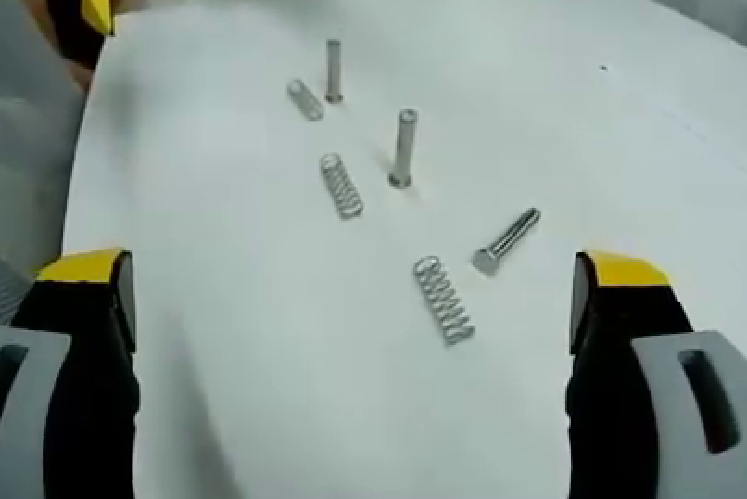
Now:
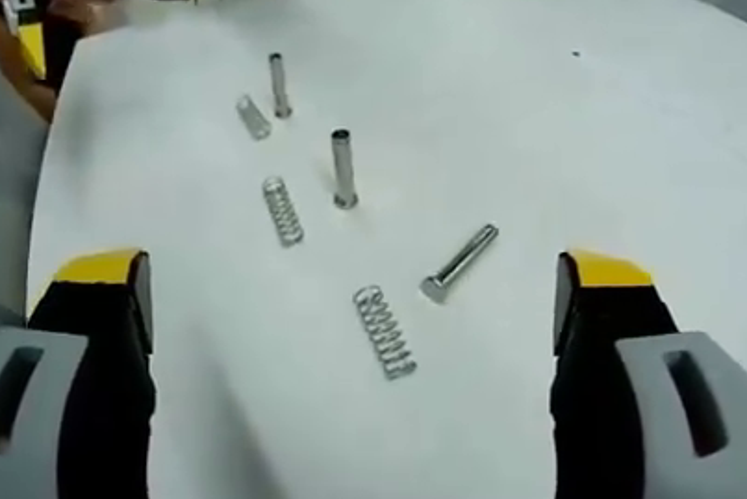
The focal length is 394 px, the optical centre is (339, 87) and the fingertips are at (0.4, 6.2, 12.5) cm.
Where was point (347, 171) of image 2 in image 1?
[407, 151]
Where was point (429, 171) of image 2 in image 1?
[475, 159]
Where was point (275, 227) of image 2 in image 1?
[333, 201]
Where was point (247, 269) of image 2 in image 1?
[305, 240]
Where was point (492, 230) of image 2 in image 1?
[535, 214]
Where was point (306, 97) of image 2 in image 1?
[354, 86]
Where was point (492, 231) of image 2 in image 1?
[535, 214]
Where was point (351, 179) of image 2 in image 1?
[408, 159]
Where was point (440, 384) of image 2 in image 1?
[493, 353]
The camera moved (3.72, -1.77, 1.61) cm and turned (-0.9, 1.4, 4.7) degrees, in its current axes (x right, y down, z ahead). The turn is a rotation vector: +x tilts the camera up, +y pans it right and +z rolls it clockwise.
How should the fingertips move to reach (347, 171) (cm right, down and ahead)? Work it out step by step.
In image 1: (407, 151)
Lens distortion: small
With the camera's turn undone = (407, 151) rotated by (0.9, -1.4, -4.7) degrees = (402, 139)
Parallax in x = 402 − 347 = 55 px
Pixels from centre = 402 − 339 = 63 px
Depth = (focal length × move right − pixels from centre × move ahead) ÷ parallax = (394 × 3.72 − 63 × 1.61) ÷ 55 = (1465.68 − 101.43) ÷ 55 = 1364.25 ÷ 55 = 24.8 cm
Right of the camera = (x − centre x) × depth ÷ focal length = (347 − 339) × 24.8 ÷ 394 = 0.5 cm
Down from the camera = (y − centre y) × depth ÷ focal length = (171 − 87) × 24.8 ÷ 394 = 5.3 cm
From the fingertips = (right, down, depth) − fingertips = (0.5, 5.3, 24.8) − (0.4, 6.2, 12.5) = (0.1, -0.9, 12.3) cm
Is that point where the fingertips would close? no
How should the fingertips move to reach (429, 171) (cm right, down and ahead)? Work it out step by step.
In image 1: (475, 159)
Lens distortion: too large to triangulate
Depth ≈ 27.8 cm
Right of the camera ≈ 6.5 cm
Down from the camera ≈ 6.2 cm
From the fingertips = (right, down, depth) − fingertips = (6.5, 6.2, 27.8) − (0.4, 6.2, 12.5) = (6.1, 0.0, 15.3) cm
Is that point where the fingertips would close? no
